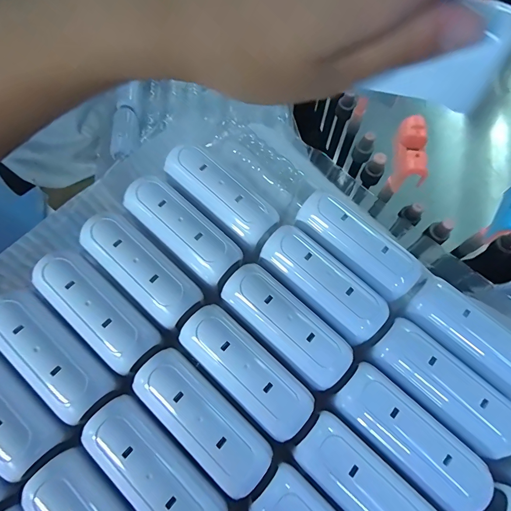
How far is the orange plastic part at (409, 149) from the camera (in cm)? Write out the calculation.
Endpoints: (410, 116), (396, 191)
True size ~ 8.0 cm
Size in the image = sqrt((410 - 396)**2 + (191 - 116)**2) = 76 px
Focal length ~ 350 px
Depth = focal length * true size / size in the image = 350 * 8.0 / 76 = 36.8 cm
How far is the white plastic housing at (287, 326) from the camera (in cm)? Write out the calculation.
Endpoints: (233, 273), (342, 376)
True size ~ 7.9 cm
Size in the image = sqrt((342 - 233)**2 + (376 - 273)**2) = 150 px
Depth = focal length * true size / size in the image = 350 * 7.9 / 150 = 18.4 cm
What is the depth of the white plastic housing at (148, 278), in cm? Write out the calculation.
Endpoints: (90, 218), (185, 313)
True size ~ 7.3 cm
Size in the image = sqrt((185 - 90)**2 + (313 - 218)**2) = 134 px
Depth = focal length * true size / size in the image = 350 * 7.3 / 134 = 19.1 cm
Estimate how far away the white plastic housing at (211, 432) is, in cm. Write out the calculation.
Endpoints: (146, 362), (259, 482)
True size ~ 7.9 cm
Size in the image = sqrt((259 - 146)**2 + (482 - 362)**2) = 165 px
Depth = focal length * true size / size in the image = 350 * 7.9 / 165 = 16.8 cm
